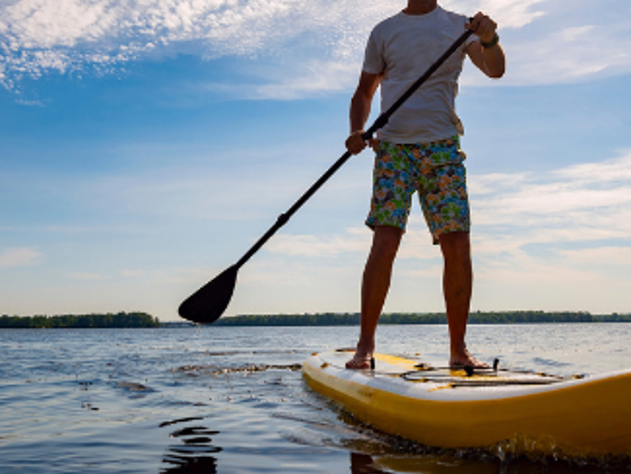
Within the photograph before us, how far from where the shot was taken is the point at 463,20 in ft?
18.0

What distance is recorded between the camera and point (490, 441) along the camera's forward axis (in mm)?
3621

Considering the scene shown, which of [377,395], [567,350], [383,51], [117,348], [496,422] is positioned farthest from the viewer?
[117,348]

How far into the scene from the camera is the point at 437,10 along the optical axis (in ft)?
18.0

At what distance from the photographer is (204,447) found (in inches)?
170

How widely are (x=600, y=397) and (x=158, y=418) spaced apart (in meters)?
3.43

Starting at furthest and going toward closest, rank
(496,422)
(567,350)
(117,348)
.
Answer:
1. (117,348)
2. (567,350)
3. (496,422)

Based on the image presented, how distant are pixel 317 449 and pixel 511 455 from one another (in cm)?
115

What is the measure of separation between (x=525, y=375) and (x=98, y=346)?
801 inches

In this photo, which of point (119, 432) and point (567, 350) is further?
point (567, 350)

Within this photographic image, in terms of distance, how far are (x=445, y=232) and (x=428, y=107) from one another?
96 cm

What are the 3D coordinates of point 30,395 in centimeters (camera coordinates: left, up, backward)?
(247, -140, -731)

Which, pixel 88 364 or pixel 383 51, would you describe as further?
pixel 88 364

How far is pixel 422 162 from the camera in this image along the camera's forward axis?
17.4 feet

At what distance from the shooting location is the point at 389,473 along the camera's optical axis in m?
3.51

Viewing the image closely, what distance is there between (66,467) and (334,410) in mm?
2388

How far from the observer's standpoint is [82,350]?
63.0 ft

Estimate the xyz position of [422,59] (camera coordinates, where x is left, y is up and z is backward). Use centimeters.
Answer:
(-86, 139, -547)

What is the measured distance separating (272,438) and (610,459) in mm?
2131

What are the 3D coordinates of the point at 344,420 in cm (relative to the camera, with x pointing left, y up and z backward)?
(-26, -130, -532)

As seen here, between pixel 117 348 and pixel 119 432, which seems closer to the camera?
pixel 119 432

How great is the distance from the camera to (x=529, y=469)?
3.42 meters

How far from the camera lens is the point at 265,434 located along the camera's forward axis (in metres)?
4.79
